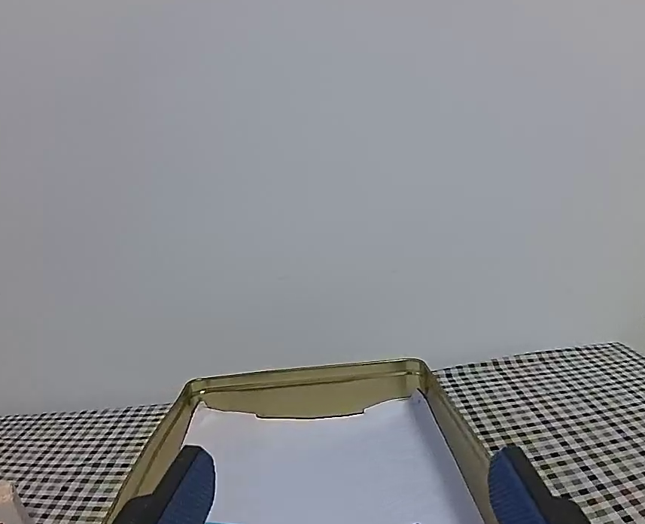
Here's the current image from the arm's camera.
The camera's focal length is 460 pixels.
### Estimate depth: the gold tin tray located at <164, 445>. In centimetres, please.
28.9 cm

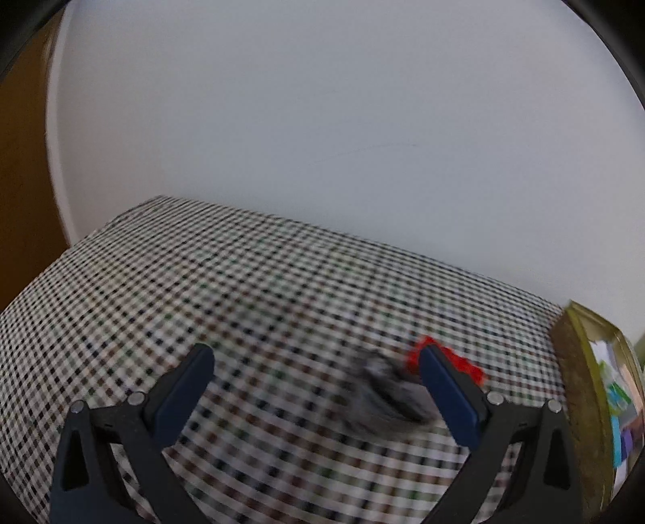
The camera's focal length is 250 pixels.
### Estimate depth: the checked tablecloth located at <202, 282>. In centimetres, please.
22.3 cm

